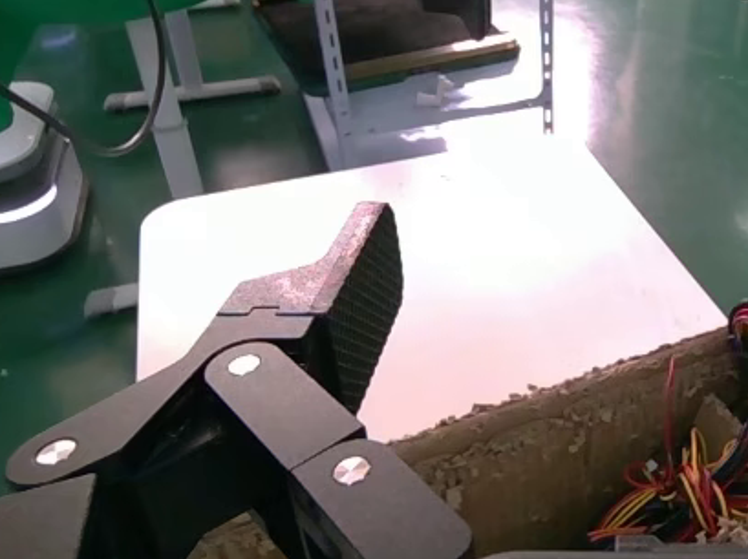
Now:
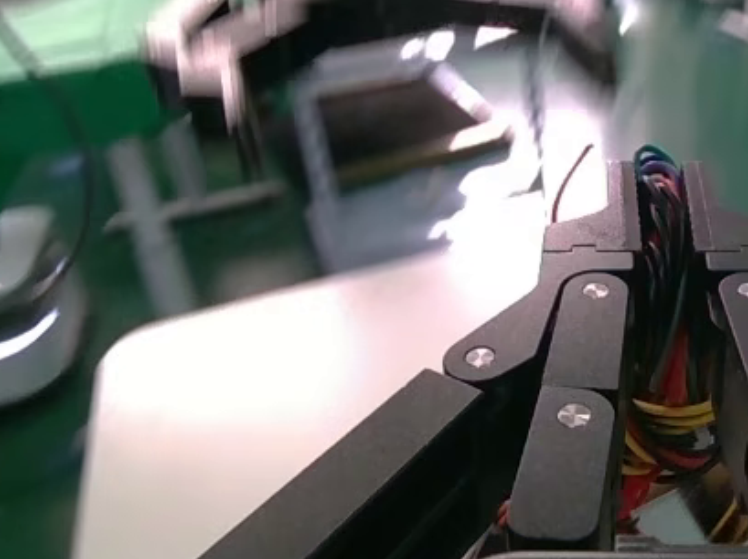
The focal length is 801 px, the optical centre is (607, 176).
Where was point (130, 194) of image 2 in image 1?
[145, 72]
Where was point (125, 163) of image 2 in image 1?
[138, 41]
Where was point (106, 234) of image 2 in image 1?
[107, 112]
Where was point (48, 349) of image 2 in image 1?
[56, 218]
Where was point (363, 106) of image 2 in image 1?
[371, 3]
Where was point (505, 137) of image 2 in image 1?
[513, 48]
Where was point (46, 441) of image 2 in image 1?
[55, 306]
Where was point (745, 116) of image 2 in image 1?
[742, 45]
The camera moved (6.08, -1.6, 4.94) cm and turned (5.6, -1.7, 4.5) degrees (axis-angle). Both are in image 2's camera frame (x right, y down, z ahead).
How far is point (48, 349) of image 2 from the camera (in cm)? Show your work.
Same point in image 1: (56, 218)
Lens distortion: too large to triangulate
Depth by eye: about 174.6 cm
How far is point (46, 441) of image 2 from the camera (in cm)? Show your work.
Same point in image 1: (55, 306)
Lens distortion: too large to triangulate
Depth by eye: about 165.7 cm
